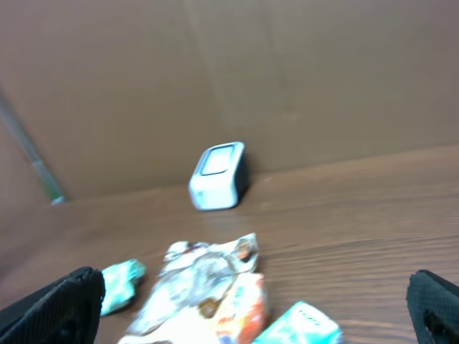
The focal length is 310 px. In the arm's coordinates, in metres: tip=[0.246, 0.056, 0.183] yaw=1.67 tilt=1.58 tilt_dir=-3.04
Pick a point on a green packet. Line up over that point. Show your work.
Green packet: at (305, 326)
Spot straight below the gripper: below the image
Error right in the image ≈ -0.011 m
Error up in the image ≈ 0.123 m
Image right, in the arm's axes = (cos(yaw), sin(yaw)) = (cos(1.67), sin(1.67)) = (-0.099, 0.995)
Image up, in the arm's axes = (-sin(yaw), cos(yaw)) = (-0.995, -0.099)
Move = error right * image right + error up * image up = -0.011 * (-0.099, 0.995) + 0.123 * (-0.995, -0.099) = (-0.121, -0.023) m
Goal = tip + move = (0.246, 0.056) + (-0.121, -0.023) = (0.125, 0.033) m
Length of the move = sqrt((-0.121)^2 + (-0.023)^2) = 0.123 m
Lined up before the move (within 0.02 m)? 0.123 >= 0.02, so no
